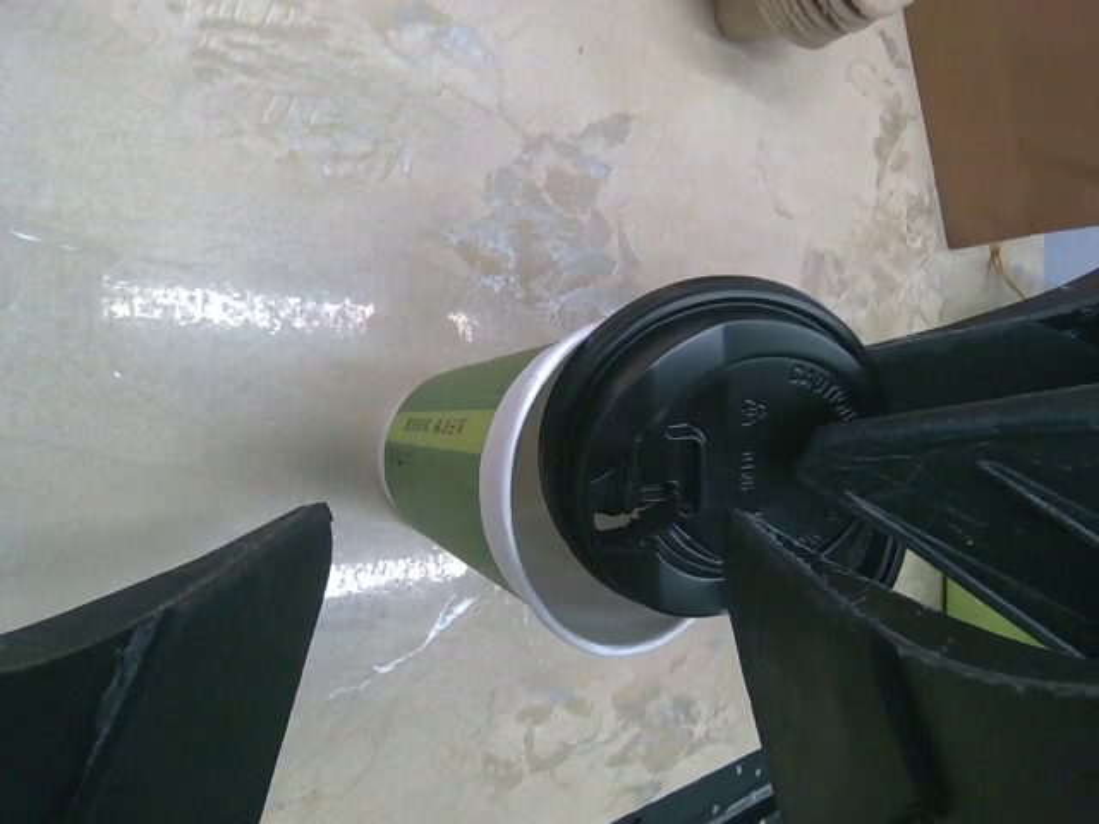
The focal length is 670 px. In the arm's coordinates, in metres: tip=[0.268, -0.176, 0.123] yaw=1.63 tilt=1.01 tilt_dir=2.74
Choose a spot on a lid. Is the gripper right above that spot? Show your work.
Lid: at (684, 411)
Going straight down, the gripper lands at: (505, 523)
Gap right in the picture: about 0.029 m
Gap up in the picture: about 0.026 m
Picture right, in the arm's axes = (cos(yaw), sin(yaw)) = (cos(1.63), sin(1.63)) = (-0.059, 0.998)
Picture up, in the arm's axes = (-sin(yaw), cos(yaw)) = (-0.998, -0.059)
Move = gap right * picture right + gap up * picture up = 0.029 * (-0.059, 0.998) + 0.026 * (-0.998, -0.059) = (-0.028, 0.027) m
Goal = tip + move = (0.268, -0.176) + (-0.028, 0.027) = (0.240, -0.149) m
Length of the move = sqrt((-0.028)^2 + 0.027^2) = 0.039 m
Lined up (within 0.02 m)? 0.039 >= 0.02, so no
